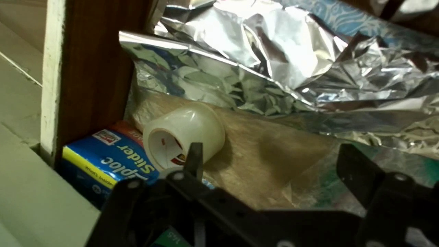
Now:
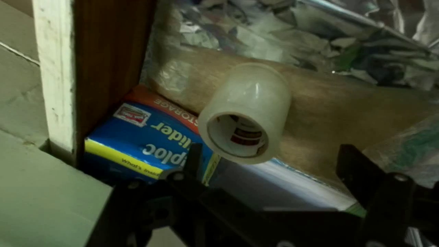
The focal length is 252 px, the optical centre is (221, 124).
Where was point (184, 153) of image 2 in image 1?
[136, 170]
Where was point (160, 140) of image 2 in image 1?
[120, 157]
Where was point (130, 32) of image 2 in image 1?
[111, 75]
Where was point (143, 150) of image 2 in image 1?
[102, 160]
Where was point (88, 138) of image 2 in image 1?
[66, 146]
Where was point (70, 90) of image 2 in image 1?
[55, 101]
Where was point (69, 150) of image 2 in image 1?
[49, 152]
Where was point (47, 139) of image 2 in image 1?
[38, 143]
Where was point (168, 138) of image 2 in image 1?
[127, 157]
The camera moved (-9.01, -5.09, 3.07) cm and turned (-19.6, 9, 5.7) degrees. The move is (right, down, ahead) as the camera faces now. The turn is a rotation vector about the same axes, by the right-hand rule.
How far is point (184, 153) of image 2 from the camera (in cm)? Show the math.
In image 1: (136, 170)
Lens distortion: small
With the camera's turn undone = (136, 170) rotated by (19.6, -9, -5.7) degrees = (91, 94)
Disparity in x = 91 - 184 = -93 px
Pixels from centre = 91 - 221 = -130 px
Depth = (focal length · move right - pixels from centre · move ahead) / disparity = (252 · (-9.01) - (-130) · 3.07) / (-93) = (-2270.52 - (-399.1)) / (-93) = -1871.42 / (-93) = 20.1 cm
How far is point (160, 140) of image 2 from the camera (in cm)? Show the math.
In image 1: (120, 157)
Lens distortion: small
With the camera's turn undone = (120, 157) rotated by (19.6, -9, -5.7) degrees = (69, 82)
Disparity in x = 69 - 160 = -91 px
Pixels from centre = 69 - 221 = -152 px
Depth = (focal length · move right - pixels from centre · move ahead) / disparity = (252 · (-9.01) - (-152) · 3.07) / (-91) = (-2270.52 - (-466.64)) / (-91) = -1803.88 / (-91) = 19.8 cm
